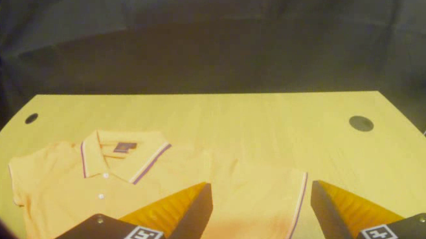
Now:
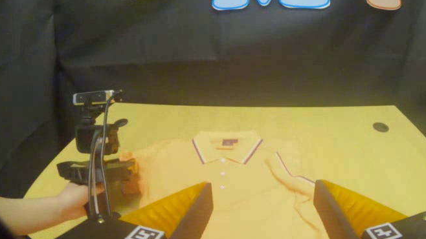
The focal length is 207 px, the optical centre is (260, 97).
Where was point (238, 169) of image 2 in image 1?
[122, 192]
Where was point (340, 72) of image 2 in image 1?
[297, 43]
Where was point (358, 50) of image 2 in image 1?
[322, 10]
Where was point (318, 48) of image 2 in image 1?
[261, 8]
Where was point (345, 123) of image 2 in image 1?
[305, 116]
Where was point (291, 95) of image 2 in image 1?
[226, 78]
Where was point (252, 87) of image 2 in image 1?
[171, 67]
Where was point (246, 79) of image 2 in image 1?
[163, 56]
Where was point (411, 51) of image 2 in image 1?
[398, 17]
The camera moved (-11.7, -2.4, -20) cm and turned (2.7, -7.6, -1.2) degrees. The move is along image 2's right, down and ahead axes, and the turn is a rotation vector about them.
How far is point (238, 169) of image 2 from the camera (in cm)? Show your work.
Same point in image 1: (122, 192)
Lens distortion: too large to triangulate
Depth ≈ 42.4 cm
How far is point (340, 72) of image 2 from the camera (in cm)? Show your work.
Same point in image 1: (297, 43)
Lens distortion: too large to triangulate
Depth ≈ 63.6 cm
